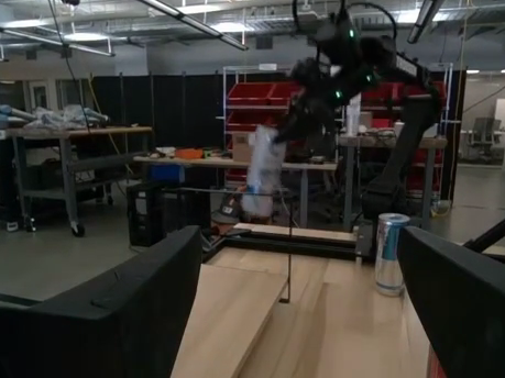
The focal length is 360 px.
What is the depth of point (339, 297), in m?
0.610
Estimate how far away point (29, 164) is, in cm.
366.1
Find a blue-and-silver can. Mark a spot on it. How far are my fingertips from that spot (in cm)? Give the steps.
Where the fingertips would meet: pixel (308, 246), depth ≈ 11.0 cm
Blue-and-silver can: pixel (391, 220), depth ≈ 59.6 cm
Ahead = object depth − fingertip depth = 59.6 − 11.0 = 48.6 cm
Right of the fingertips ≈ 18.4 cm
Down from the fingertips ≈ 4.2 cm
Distance = √(ahead² + right² + down²) = √(48.6² + 18.4² + 4.2²) = 52.1 cm
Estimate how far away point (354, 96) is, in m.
0.617
